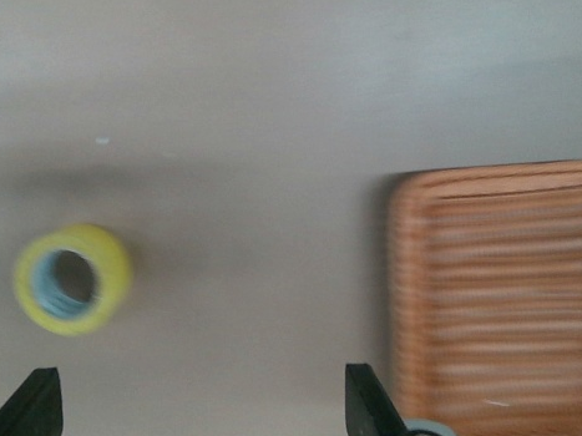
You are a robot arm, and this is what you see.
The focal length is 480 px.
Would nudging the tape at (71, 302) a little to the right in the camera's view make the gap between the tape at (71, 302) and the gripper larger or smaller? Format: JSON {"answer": "smaller"}
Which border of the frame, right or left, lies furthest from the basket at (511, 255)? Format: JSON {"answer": "left"}
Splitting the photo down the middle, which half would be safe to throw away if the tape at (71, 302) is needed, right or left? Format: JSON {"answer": "right"}
